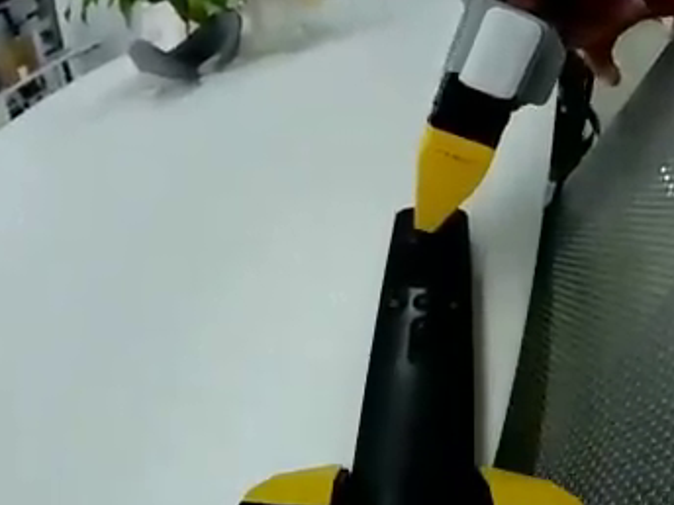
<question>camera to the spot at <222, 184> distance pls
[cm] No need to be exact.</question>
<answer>28 cm</answer>
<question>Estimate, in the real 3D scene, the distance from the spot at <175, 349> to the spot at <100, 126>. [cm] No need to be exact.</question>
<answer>43 cm</answer>
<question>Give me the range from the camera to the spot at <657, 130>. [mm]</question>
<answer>133 mm</answer>
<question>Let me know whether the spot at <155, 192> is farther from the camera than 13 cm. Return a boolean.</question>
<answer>true</answer>
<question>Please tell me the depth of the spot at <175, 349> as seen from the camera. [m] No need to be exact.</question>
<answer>0.18 m</answer>
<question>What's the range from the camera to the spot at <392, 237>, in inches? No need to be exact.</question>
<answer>7 in</answer>
